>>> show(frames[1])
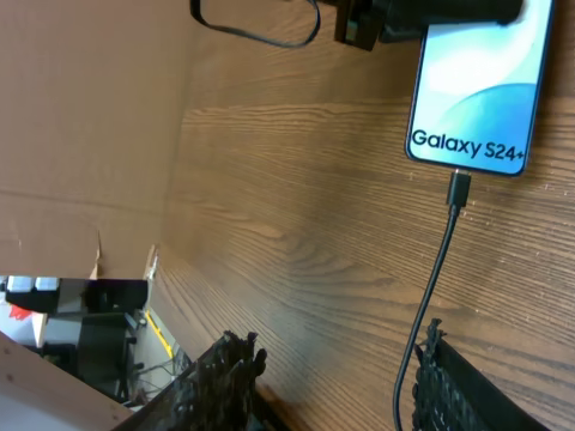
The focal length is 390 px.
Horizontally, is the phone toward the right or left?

right

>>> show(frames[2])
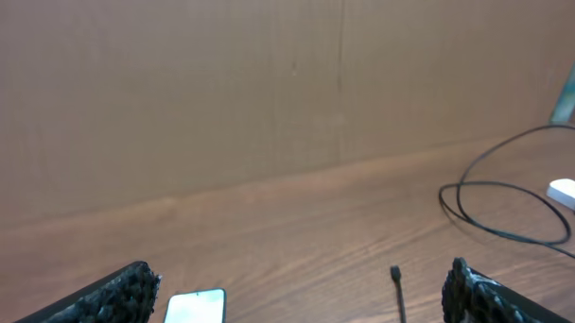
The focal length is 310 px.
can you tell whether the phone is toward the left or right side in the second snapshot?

left

